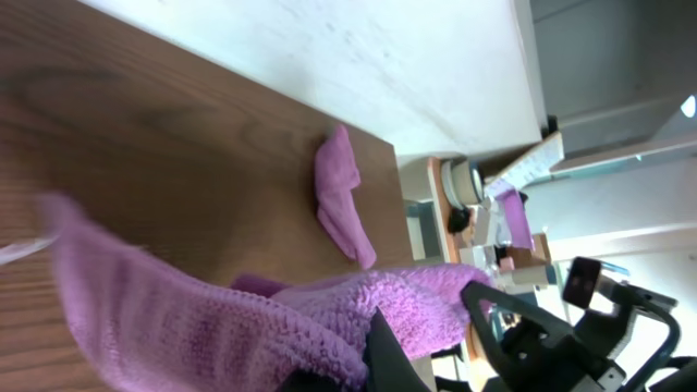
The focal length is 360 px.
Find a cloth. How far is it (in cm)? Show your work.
Pixel: (338, 178)
Edges: (326, 140), (351, 257)
Span in pixels = √((351 − 326)² + (257 − 140)²) = 120 px
Physical span ≈ 21.5 cm
Depth = focal length × physical span ÷ span in pixels = 360 × 21.5 ÷ 120 = 64.5 cm
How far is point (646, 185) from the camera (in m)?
2.234
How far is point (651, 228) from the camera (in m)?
2.238
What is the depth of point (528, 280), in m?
1.602
